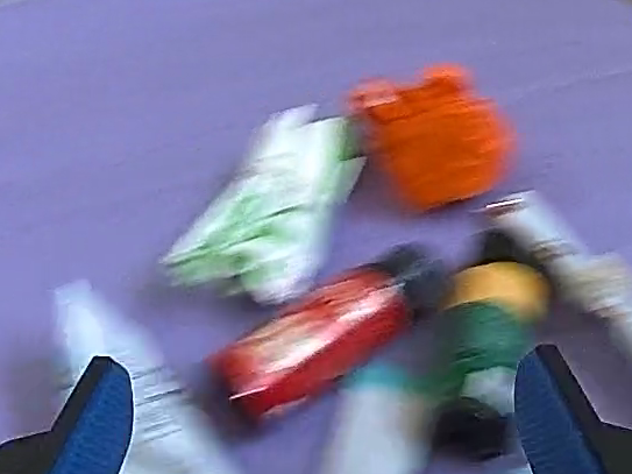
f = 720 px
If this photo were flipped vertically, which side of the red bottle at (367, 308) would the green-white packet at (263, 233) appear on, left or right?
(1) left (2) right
1
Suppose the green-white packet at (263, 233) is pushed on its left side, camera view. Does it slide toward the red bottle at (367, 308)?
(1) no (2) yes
2
